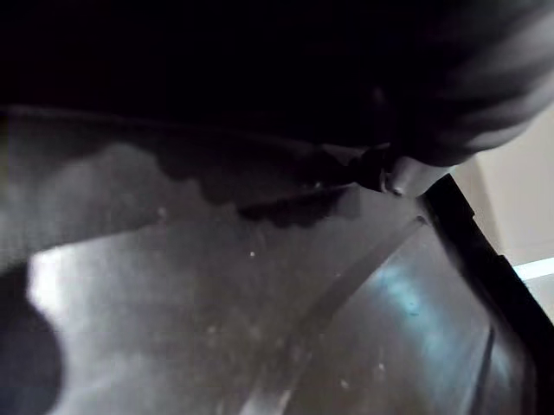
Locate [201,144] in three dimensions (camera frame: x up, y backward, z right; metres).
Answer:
(0.020, -0.071, -0.021)

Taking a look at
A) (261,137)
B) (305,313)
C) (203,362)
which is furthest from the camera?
(261,137)

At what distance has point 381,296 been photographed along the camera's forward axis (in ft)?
0.370

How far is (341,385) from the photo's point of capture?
0.260ft

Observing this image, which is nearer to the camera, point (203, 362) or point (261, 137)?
point (203, 362)

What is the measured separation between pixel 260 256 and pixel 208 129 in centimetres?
4.2

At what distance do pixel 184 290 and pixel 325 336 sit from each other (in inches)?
1.74

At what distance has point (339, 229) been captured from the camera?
0.092 metres

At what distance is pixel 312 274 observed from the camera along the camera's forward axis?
0.074 metres

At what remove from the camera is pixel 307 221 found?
81 mm

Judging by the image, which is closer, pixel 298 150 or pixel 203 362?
pixel 203 362

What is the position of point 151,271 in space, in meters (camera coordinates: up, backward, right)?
(-0.008, -0.045, -0.022)

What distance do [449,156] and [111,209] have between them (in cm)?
6.8

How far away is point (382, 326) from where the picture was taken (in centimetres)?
10.9

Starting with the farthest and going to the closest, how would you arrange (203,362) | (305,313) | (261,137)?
(261,137) > (305,313) > (203,362)

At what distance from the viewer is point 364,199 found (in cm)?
10.7

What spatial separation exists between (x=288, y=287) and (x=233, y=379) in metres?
0.023

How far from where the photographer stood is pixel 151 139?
5.6 cm

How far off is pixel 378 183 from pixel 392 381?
7.6 cm

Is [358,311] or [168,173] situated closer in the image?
[168,173]

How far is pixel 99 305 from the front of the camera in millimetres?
41

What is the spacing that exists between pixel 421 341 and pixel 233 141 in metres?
0.123

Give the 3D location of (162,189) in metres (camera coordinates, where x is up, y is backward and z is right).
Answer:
(0.006, -0.051, -0.023)
